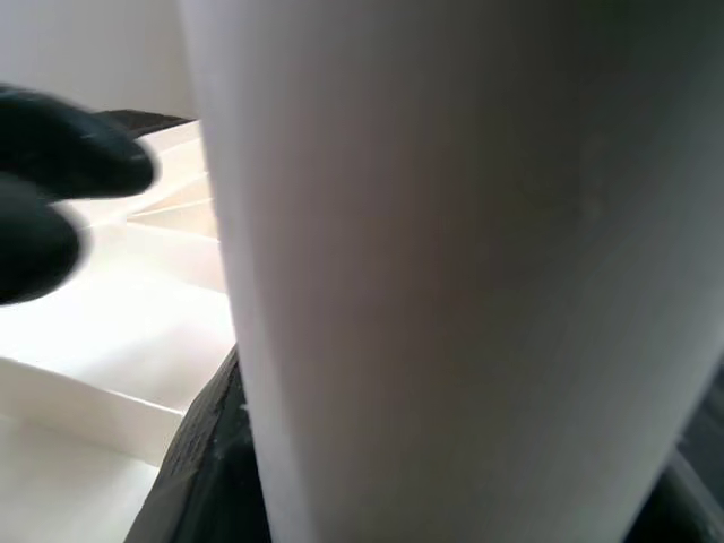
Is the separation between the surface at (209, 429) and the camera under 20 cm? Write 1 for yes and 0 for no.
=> 1
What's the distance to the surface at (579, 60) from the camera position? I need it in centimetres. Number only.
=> 4.1
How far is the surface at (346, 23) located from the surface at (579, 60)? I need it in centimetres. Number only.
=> 2.1
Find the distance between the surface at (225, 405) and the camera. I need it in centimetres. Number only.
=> 6.5
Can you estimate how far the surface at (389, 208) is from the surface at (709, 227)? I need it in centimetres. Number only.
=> 3.2
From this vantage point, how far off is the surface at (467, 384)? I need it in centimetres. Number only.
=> 5.2
